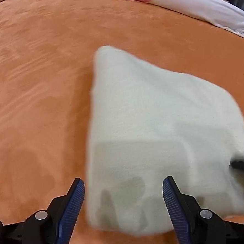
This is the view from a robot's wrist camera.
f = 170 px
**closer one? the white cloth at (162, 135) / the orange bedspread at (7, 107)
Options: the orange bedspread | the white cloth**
the white cloth

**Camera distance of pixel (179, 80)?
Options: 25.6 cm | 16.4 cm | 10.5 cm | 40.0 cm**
25.6 cm

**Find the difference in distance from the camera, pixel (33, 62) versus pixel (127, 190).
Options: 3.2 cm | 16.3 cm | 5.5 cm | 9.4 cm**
16.3 cm

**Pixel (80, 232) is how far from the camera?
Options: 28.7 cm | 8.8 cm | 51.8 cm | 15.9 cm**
15.9 cm

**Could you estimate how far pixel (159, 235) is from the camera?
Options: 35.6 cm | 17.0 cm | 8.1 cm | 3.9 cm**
17.0 cm

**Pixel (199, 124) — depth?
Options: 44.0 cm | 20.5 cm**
20.5 cm

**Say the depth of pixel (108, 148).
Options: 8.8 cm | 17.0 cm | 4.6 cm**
17.0 cm

